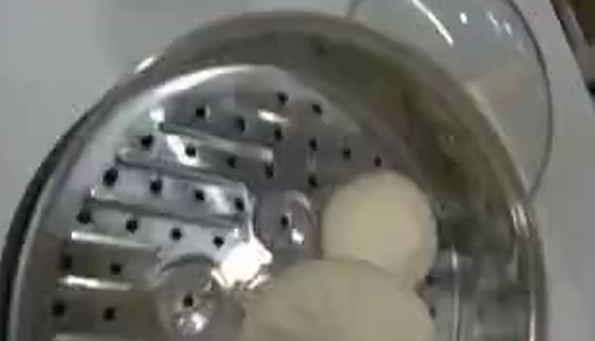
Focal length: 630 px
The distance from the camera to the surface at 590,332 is 700 mm.
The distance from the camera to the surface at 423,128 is 393 mm.
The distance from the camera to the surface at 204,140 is 354 mm.
